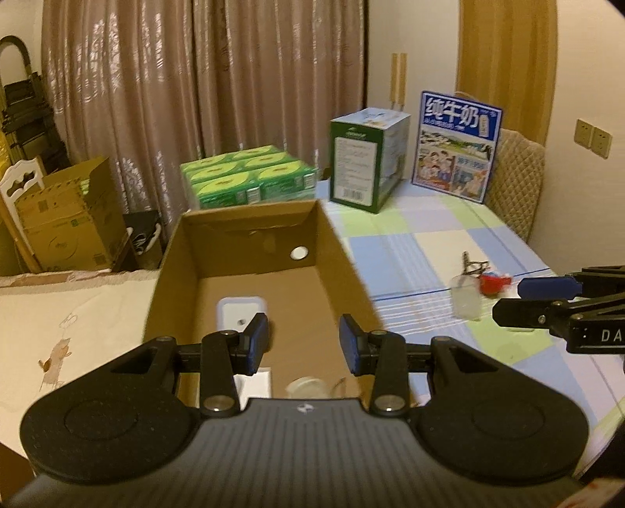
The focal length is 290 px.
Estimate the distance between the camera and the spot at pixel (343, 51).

130 centimetres

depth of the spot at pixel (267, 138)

153 centimetres

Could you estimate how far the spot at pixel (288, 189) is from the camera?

61 centimetres

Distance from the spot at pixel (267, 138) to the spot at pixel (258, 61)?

44 centimetres

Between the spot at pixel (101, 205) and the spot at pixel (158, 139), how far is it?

62 centimetres

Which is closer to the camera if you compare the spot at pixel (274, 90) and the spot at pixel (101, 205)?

The spot at pixel (101, 205)

